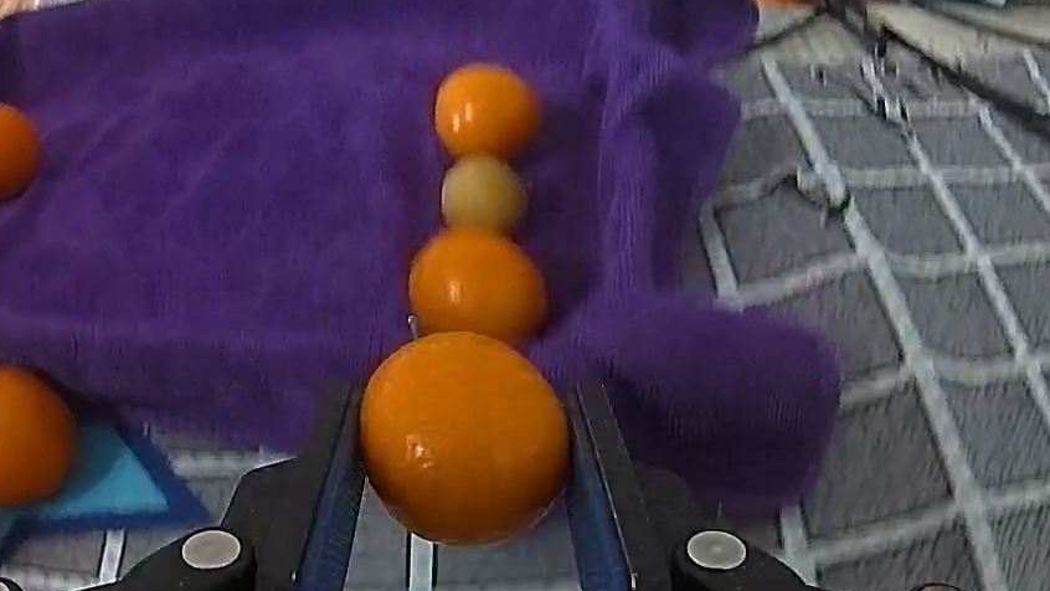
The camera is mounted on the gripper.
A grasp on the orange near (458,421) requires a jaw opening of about 29 millimetres.
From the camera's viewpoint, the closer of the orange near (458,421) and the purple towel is the orange.
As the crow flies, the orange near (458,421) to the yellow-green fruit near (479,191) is 124 millimetres.
